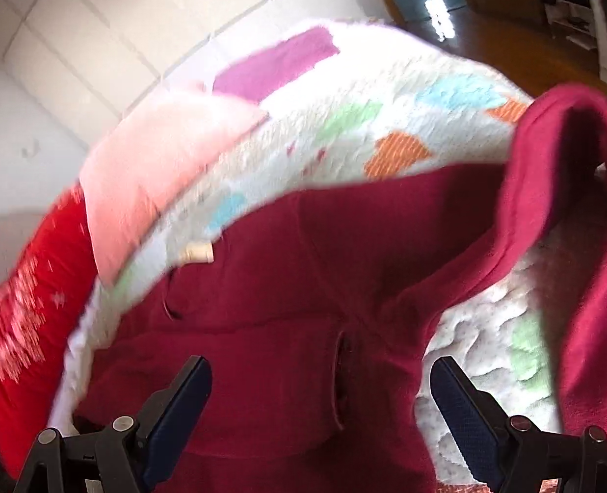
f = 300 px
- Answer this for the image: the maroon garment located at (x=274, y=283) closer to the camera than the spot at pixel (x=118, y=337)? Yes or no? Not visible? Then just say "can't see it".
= Yes
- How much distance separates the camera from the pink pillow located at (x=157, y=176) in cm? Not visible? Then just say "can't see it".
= 44.7
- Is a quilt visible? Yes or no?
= Yes
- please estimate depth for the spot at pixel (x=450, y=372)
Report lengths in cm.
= 9.0
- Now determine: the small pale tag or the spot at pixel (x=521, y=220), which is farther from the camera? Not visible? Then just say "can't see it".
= small pale tag
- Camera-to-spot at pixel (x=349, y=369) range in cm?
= 15.8
